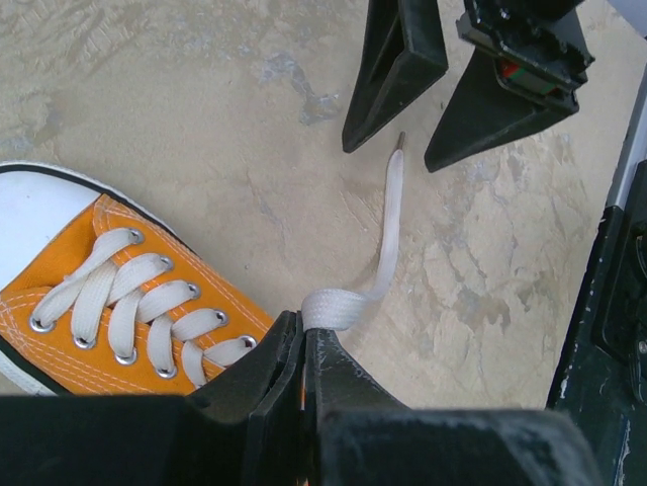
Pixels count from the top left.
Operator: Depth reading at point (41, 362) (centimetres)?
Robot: Maybe 17.1 centimetres.
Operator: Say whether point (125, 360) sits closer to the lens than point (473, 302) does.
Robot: Yes.
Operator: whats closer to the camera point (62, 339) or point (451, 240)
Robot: It's point (62, 339).
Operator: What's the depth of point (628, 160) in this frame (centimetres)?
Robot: Depth: 40.0 centimetres.
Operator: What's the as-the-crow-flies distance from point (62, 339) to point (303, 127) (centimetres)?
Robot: They're about 18.2 centimetres apart.
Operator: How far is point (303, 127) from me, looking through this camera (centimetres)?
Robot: The camera is 28.1 centimetres from point (303, 127).
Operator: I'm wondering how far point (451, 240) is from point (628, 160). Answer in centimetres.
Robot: approx 23.2 centimetres
